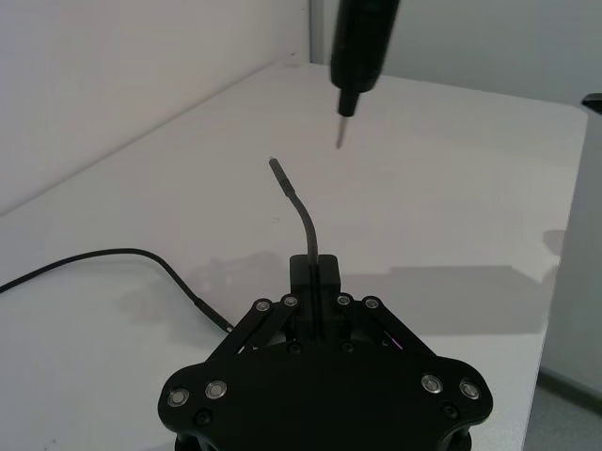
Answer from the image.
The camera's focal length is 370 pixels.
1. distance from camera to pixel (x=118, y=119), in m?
0.493 meters or so.
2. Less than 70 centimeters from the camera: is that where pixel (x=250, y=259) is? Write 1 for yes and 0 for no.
1
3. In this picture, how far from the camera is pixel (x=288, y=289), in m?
The camera is 0.311 meters from pixel (x=288, y=289).
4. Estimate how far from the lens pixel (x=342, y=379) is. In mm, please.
103 millimeters, roughly.
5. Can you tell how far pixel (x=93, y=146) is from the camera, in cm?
The depth is 47.2 centimeters.
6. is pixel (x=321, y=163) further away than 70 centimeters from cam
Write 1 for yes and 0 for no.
0
